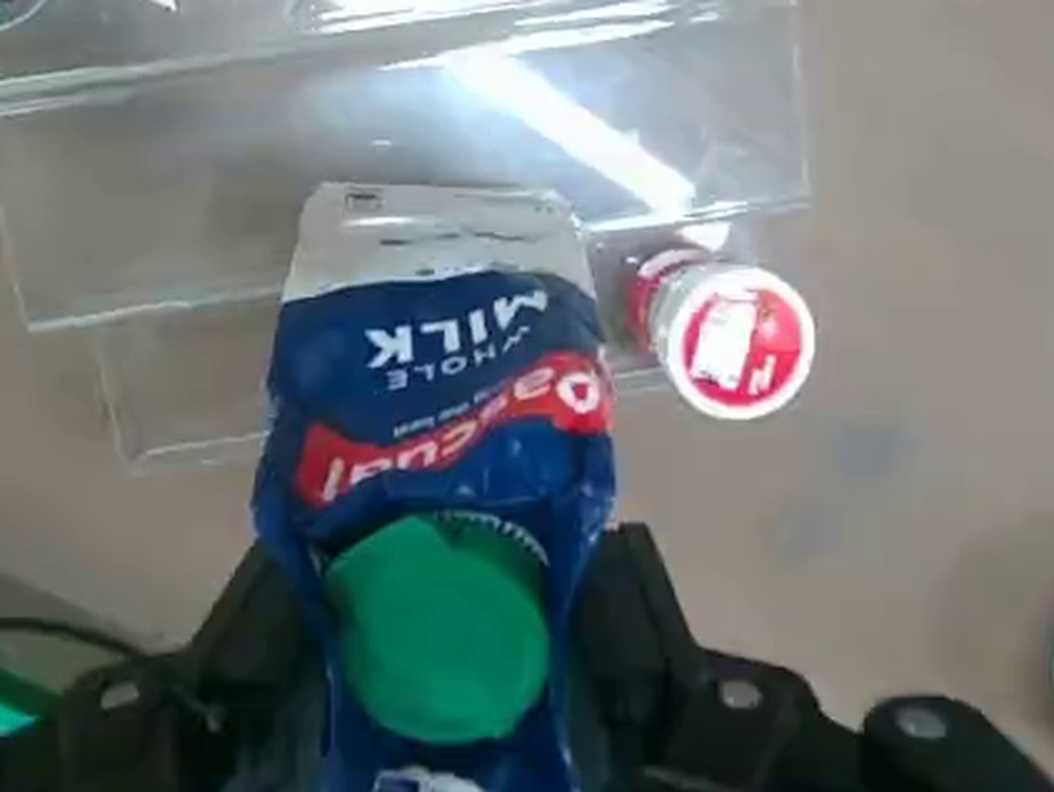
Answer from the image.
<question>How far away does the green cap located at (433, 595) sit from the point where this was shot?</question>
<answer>Approximately 117 millimeters.</answer>
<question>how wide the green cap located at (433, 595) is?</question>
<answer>Approximately 26 millimeters.</answer>
